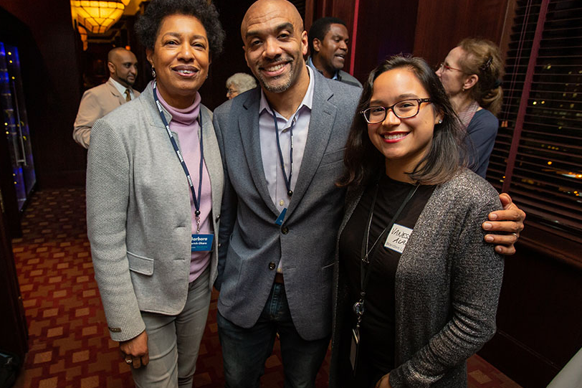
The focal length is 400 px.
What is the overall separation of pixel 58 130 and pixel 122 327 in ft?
20.2

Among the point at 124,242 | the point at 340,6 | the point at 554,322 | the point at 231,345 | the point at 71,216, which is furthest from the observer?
the point at 71,216

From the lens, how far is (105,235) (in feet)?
4.20

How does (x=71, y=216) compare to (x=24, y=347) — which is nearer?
(x=24, y=347)

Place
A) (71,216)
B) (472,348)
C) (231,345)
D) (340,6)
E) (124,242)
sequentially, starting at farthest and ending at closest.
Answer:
(71,216) > (340,6) > (231,345) > (124,242) > (472,348)

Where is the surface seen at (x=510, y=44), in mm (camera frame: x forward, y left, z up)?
(2604, -1397, 948)

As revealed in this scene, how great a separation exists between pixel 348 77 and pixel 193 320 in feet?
7.50

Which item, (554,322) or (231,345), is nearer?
(231,345)

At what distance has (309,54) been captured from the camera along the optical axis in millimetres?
3301

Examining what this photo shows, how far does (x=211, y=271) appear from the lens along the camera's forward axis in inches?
63.2

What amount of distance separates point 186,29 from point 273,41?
0.30 m

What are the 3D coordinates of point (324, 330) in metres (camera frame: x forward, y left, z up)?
(1.58, -0.13, -0.55)

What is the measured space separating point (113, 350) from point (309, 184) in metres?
1.92

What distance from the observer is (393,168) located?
4.17 feet

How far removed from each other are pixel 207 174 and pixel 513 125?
82.6 inches

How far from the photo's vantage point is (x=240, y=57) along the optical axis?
5479 mm

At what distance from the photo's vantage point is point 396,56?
1245mm

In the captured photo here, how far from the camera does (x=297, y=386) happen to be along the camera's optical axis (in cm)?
167

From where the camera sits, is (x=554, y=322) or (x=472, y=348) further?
(x=554, y=322)

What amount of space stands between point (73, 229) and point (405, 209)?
178 inches

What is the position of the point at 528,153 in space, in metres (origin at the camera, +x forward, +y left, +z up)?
(2.52, -1.47, 0.25)

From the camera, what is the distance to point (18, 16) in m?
5.85

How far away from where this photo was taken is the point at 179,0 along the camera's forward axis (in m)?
1.40
